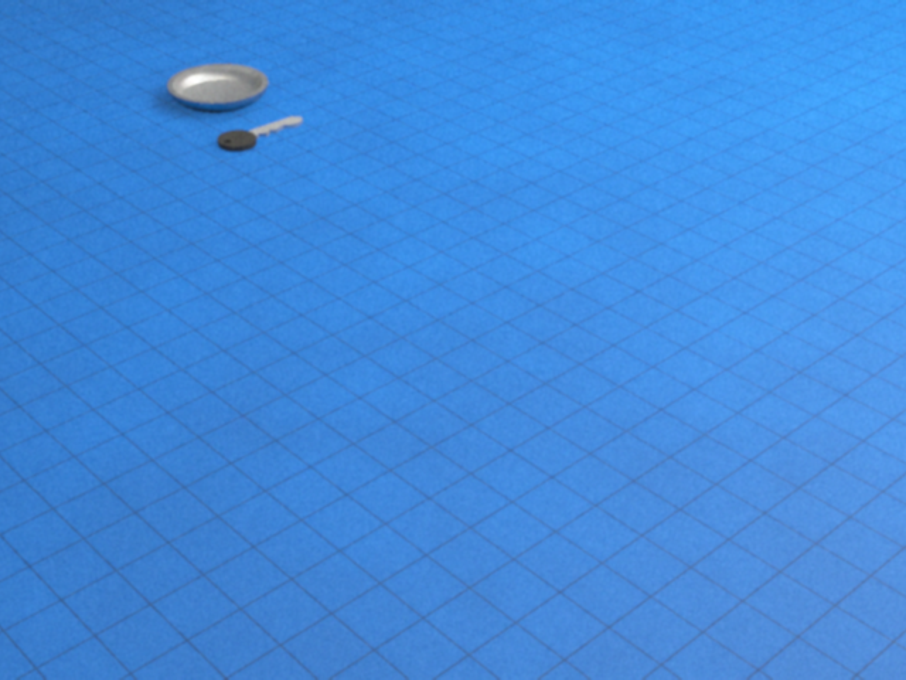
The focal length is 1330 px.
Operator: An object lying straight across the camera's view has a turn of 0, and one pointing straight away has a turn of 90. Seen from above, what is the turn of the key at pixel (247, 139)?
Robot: 52°
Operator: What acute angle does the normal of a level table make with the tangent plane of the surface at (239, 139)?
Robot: 88°
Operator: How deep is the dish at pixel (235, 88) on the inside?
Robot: 0.7 cm
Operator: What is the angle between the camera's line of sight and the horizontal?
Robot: 34°
